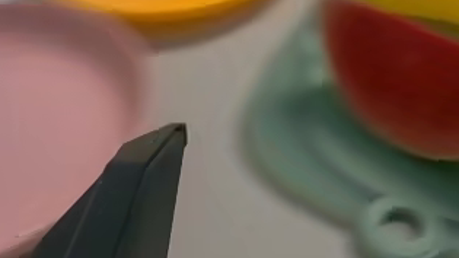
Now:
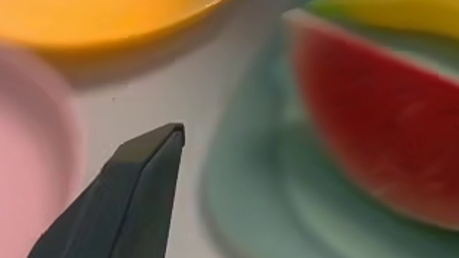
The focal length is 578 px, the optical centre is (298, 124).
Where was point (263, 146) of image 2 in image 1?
[293, 97]
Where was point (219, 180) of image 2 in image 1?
[256, 120]
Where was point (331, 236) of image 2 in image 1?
[343, 164]
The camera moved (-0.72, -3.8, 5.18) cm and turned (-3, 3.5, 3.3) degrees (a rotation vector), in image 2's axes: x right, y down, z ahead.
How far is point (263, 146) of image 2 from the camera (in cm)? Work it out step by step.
In image 1: (293, 97)
Lens distortion: small
With the camera's turn undone = (293, 97) rotated by (3, -3.5, -3.3) degrees = (255, 68)
Disparity in y = 68 − 146 = -78 px
Pixels from centre = 68 − 124 = -56 px
Depth = (focal length × move down − pixels from centre × move ahead) / disparity = (578 × (-3.8) − (-56) × 5.18) / (-78) = (-2196.4 − (-290.08)) / (-78) = -1906.32 / (-78) = 24.4 cm
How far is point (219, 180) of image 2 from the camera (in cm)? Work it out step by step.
In image 1: (256, 120)
Lens distortion: small
With the camera's turn undone = (256, 120) rotated by (3, -3.5, -3.3) degrees = (219, 93)
Disparity in y = 93 − 180 = -87 px
Pixels from centre = 93 − 124 = -31 px
Depth = (focal length × move down − pixels from centre × move ahead) / disparity = (578 × (-3.8) − (-31) × 5.18) / (-87) = (-2196.4 − (-160.58)) / (-87) = -2035.82 / (-87) = 23.4 cm
